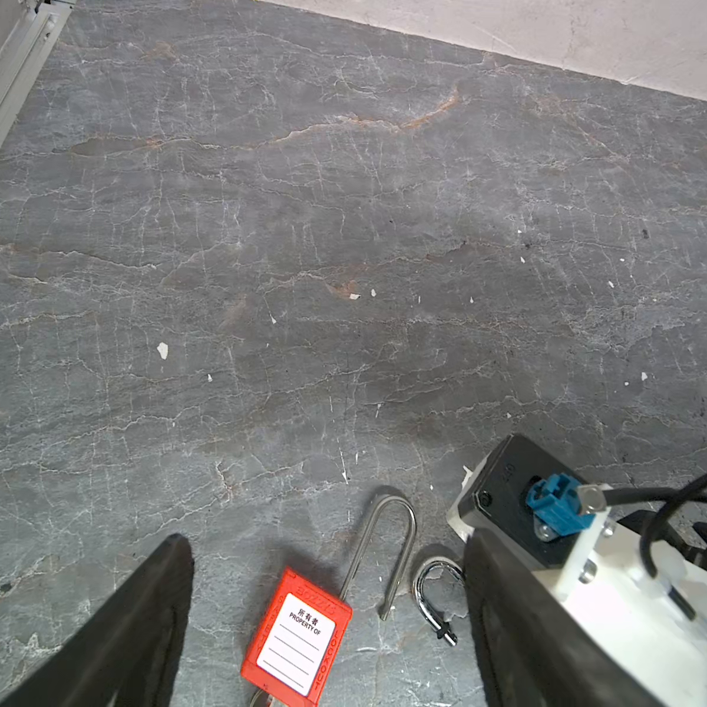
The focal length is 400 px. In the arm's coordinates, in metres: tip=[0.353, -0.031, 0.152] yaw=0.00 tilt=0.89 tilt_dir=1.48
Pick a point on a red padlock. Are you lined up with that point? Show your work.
Red padlock: pixel (296, 634)
Going straight down, the gripper lands at: (297, 541)
Error right in the picture ~ -0.001 m
Error up in the picture ~ -0.037 m
Picture right, in the arm's axes = (cos(yaw), sin(yaw)) = (cos(0.00), sin(0.00)) = (1.000, 0.000)
Picture up, in the arm's axes = (-sin(yaw), cos(yaw)) = (0.000, 1.000)
Move = error right * picture right + error up * picture up = -0.001 * (1.000, 0.000) + (-0.037) * (0.000, 1.000) = (-0.001, -0.037) m
Target = tip + move = (0.353, -0.031) + (-0.001, -0.037) = (0.352, -0.068) m
Distance to move = sqrt((-0.001)**2 + (-0.037)**2) = 0.037 m
Lined up (within 0.02 m)? 0.037 >= 0.02, so no
